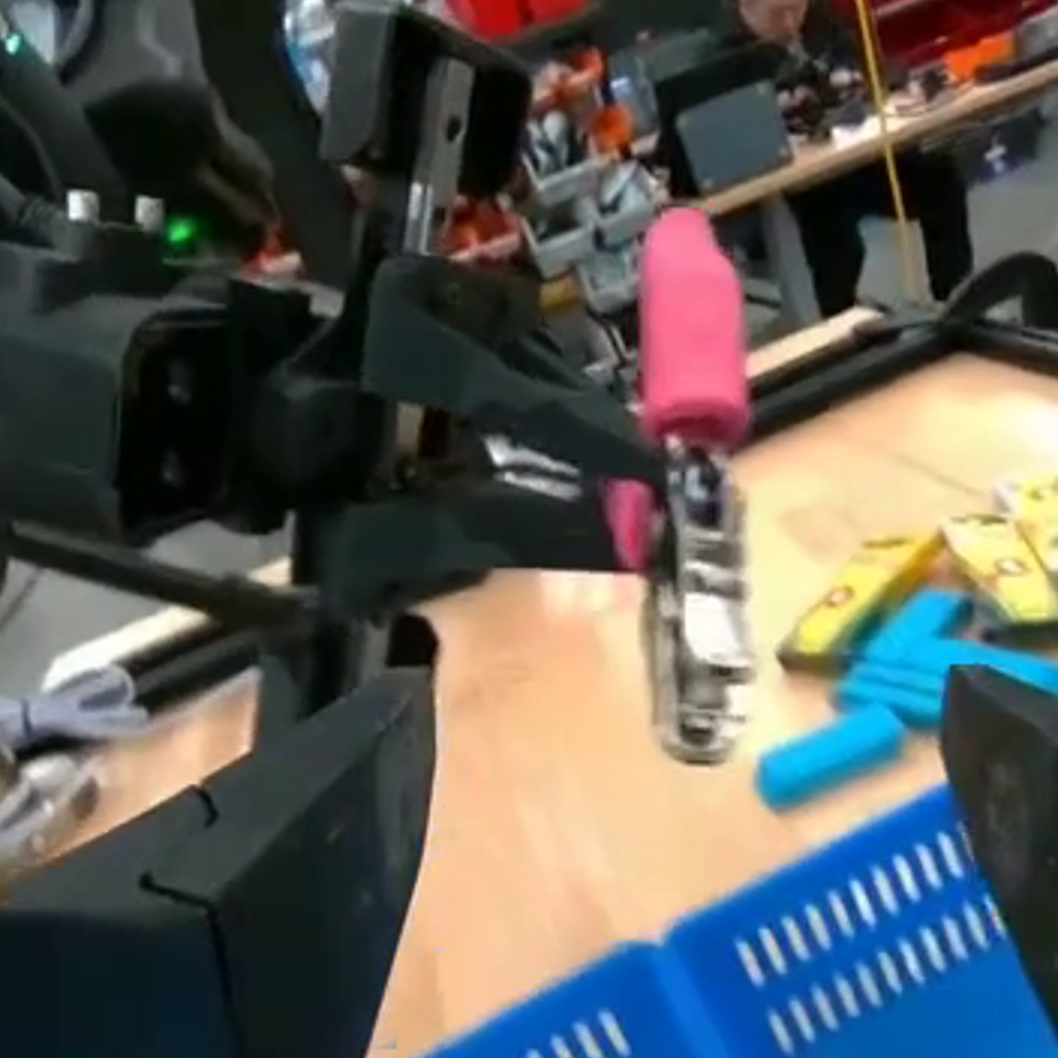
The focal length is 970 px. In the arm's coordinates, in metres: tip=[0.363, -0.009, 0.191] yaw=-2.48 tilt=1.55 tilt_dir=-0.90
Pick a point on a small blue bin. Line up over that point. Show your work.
Small blue bin: at (846, 972)
Where the gripper would land: below the picture
Offset right in the picture ~ 0.000 m
Offset up in the picture ~ 0.110 m
Picture right, in the arm's axes = (cos(yaw), sin(yaw)) = (cos(-2.48), sin(-2.48)) = (-0.789, -0.614)
Picture up, in the arm's axes = (-sin(yaw), cos(yaw)) = (0.614, -0.789)
Move = offset right * picture right + offset up * picture up = 0.000 * (-0.789, -0.614) + 0.110 * (0.614, -0.789) = (0.068, -0.087) m
New position = tip + move = (0.363, -0.009) + (0.068, -0.087) = (0.431, -0.096) m
Distance to move = sqrt(0.068**2 + (-0.087)**2) = 0.110 m
Already lined up (within 0.02 m)? 0.110 >= 0.02, so no
